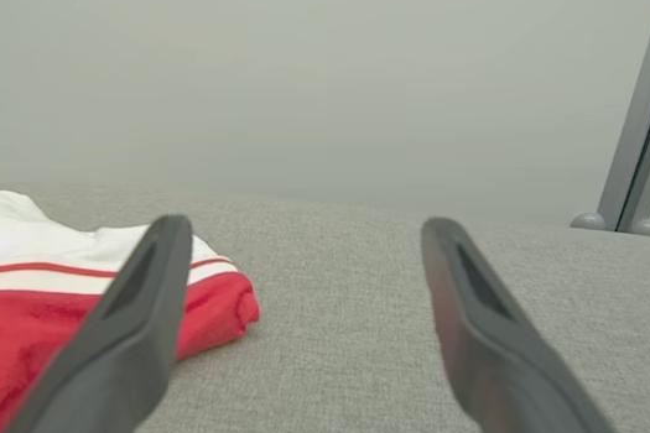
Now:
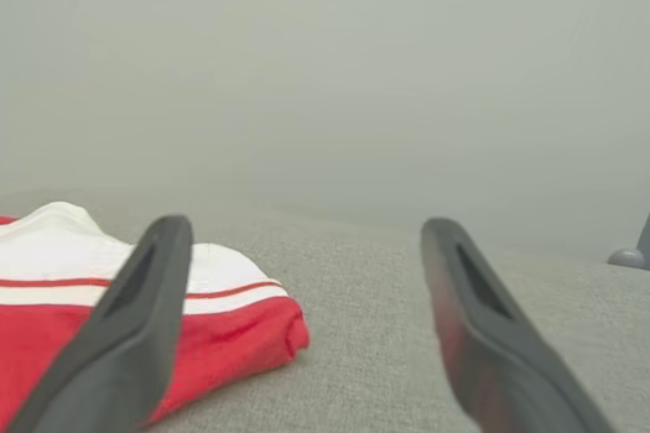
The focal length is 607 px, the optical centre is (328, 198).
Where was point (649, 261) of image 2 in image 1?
[610, 223]
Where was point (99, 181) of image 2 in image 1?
[60, 175]
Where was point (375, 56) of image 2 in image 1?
[330, 34]
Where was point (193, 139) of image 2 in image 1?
[153, 127]
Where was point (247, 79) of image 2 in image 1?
[203, 64]
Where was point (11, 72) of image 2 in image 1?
out of view
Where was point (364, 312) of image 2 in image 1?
[318, 284]
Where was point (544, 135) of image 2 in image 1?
[501, 105]
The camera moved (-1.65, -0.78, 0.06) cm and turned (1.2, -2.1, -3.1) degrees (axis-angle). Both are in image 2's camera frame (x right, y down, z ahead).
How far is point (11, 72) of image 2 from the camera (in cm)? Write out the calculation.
In image 1: out of view, so can't triangulate
Depth ≈ 76.1 cm
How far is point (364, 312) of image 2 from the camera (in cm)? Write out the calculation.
In image 1: (318, 284)
Lens distortion: small
Corrected for the turn = (318, 284) rotated by (-1.2, 2.1, 3.1) degrees = (335, 297)
Disparity in x = 335 - 364 = -29 px
Pixels from centre = 335 - 328 = 7 px
Depth = (focal length · move right - pixels from centre · move ahead) / disparity = (607 · (-1.65) - 7 · 0.06) / (-29) = (-1001.55 - 0.42) / (-29) = -1001.97 / (-29) = 34.6 cm
